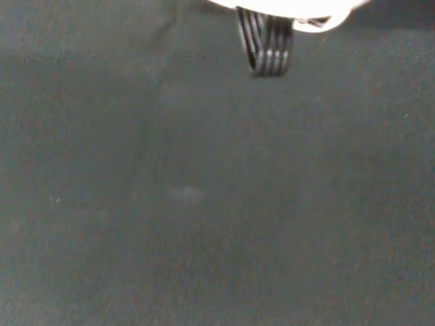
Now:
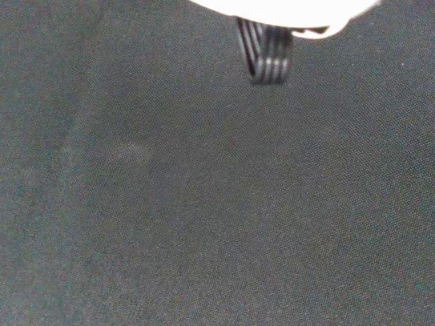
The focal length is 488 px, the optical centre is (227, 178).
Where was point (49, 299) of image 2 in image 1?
[122, 319]
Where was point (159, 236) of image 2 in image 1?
[212, 263]
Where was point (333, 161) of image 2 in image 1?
[355, 195]
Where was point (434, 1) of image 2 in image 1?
[430, 64]
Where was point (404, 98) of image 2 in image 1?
[410, 142]
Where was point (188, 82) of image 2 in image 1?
[231, 136]
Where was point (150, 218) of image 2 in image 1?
[204, 248]
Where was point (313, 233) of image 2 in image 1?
[341, 256]
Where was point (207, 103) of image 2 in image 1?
[248, 152]
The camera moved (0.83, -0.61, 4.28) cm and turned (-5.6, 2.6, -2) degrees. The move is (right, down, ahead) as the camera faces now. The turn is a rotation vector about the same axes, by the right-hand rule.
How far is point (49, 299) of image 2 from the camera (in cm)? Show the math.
Same point in image 1: (122, 319)
Lens distortion: small
Without the rotation = (122, 319) rotated by (5.6, -2.6, 2) degrees = (97, 266)
Disparity in x = 97 - 49 = 48 px
Pixels from centre = 97 - 227 = -130 px
Depth = (focal length × move right - pixels from centre × move ahead) / disparity = (488 × 0.83 - (-130) × 4.28) / 48 = (405.04 - (-556.4)) / 48 = 961.44 / 48 = 20.0 cm
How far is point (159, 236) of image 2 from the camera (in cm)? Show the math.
Same point in image 1: (212, 263)
Lens distortion: small
Without the rotation = (212, 263) rotated by (5.6, -2.6, 2) degrees = (188, 214)
Disparity in x = 188 - 159 = 29 px
Pixels from centre = 188 - 227 = -39 px
Depth = (focal length × move right - pixels from centre × move ahead) / disparity = (488 × 0.83 - (-39) × 4.28) / 29 = (405.04 - (-166.92)) / 29 = 571.96 / 29 = 19.7 cm
